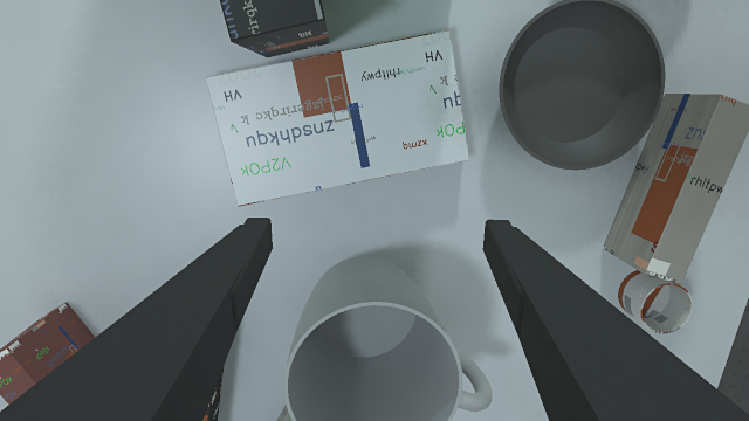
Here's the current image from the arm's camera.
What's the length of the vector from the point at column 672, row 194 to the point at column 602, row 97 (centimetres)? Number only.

7.7

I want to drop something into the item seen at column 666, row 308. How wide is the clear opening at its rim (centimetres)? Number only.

3.3

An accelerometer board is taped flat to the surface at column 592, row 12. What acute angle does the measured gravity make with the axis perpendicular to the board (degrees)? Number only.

56

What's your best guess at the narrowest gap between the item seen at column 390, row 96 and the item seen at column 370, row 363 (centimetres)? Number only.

5.0

